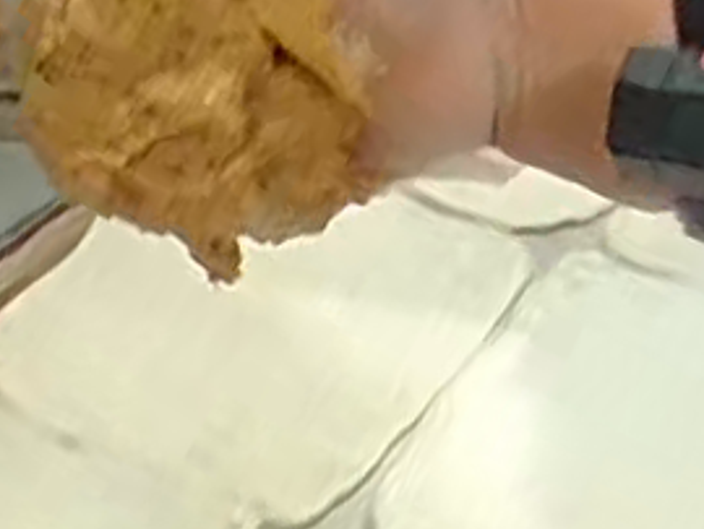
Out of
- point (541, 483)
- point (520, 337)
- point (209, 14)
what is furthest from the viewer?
point (520, 337)

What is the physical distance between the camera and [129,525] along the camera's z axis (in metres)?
0.512

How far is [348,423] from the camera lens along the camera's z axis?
1.781 feet

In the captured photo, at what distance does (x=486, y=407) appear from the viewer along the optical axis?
0.546m

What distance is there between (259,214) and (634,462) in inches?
7.99

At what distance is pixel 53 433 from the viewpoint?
1.809 feet

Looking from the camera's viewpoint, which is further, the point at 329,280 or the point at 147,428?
the point at 329,280

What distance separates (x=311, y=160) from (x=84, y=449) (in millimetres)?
209

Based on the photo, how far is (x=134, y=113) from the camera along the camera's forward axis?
371 millimetres

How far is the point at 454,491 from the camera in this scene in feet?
1.687

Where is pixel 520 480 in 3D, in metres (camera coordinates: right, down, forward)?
(0.059, 0.076, 0.520)

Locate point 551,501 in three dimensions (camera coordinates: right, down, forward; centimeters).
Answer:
(6.9, 8.2, 51.3)

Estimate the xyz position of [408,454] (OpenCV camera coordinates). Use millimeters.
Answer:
(20, 68, 526)

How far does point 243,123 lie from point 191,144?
0.050 feet

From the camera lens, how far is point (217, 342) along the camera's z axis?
1.924 feet

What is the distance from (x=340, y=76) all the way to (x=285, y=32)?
19mm

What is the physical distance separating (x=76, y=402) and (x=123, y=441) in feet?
0.100

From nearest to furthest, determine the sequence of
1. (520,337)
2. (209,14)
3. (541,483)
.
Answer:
(209,14) → (541,483) → (520,337)

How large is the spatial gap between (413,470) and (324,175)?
0.166 meters

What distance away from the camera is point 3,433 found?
553 mm

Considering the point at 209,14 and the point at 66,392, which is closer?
the point at 209,14

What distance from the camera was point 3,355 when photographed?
1.924 feet
